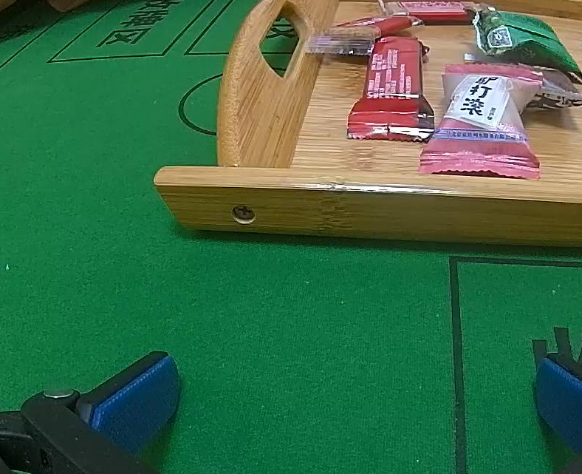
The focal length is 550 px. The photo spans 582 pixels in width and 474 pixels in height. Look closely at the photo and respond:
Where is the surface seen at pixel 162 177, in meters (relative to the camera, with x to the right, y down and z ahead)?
(-0.046, -0.021, 0.195)

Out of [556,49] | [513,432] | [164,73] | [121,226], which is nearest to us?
[513,432]

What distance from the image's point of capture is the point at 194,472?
140 mm

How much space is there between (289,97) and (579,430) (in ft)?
0.621

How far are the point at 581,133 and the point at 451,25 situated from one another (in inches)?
5.49

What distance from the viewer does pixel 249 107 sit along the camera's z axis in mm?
220

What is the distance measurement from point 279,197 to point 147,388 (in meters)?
0.084

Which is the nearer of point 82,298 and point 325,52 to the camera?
point 82,298

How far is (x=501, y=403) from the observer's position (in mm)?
147

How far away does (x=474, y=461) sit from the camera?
5.31 inches

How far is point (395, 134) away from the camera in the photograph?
23.0 centimetres

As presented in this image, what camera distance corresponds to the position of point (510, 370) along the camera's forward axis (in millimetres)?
155

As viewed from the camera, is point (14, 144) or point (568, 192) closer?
point (568, 192)

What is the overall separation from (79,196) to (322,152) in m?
0.112

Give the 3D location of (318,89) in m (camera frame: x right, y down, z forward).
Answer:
(0.013, -0.075, 0.273)

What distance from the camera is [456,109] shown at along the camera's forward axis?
20.5 centimetres

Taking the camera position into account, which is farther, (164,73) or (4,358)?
(164,73)

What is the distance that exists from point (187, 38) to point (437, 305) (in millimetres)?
279

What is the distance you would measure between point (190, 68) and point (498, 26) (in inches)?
7.32

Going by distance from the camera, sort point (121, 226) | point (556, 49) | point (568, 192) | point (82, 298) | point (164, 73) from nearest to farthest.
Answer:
point (568, 192) → point (82, 298) → point (121, 226) → point (556, 49) → point (164, 73)

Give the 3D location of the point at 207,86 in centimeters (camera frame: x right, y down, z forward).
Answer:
(-5.0, -8.7, 31.0)

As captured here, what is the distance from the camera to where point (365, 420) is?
0.149 metres

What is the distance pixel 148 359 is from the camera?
14.2cm
